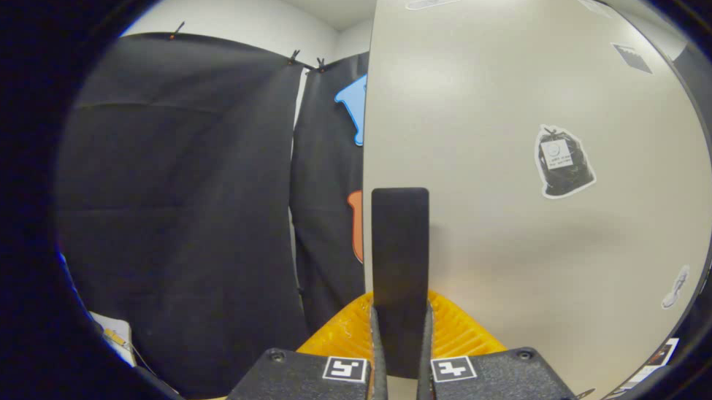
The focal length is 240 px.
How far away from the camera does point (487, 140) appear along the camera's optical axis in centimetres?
13.1

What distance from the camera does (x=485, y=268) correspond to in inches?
5.04

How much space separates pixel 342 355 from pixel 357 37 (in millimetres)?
1912

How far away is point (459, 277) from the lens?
137mm

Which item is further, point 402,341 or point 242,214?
point 242,214

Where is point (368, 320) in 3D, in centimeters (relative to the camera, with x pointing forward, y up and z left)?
(10.2, -6.8, -0.4)

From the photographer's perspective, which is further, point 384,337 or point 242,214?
point 242,214

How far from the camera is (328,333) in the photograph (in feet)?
0.292

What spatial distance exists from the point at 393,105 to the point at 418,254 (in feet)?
0.435

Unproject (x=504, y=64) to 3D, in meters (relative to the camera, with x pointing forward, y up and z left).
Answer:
(0.122, 0.120, -0.105)

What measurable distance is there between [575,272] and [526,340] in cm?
6.7

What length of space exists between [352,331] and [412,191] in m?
0.082

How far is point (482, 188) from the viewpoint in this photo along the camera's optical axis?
133mm

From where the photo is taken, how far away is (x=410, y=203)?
0.113 m

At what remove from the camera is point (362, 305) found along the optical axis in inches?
4.69

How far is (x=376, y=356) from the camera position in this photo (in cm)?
7.0
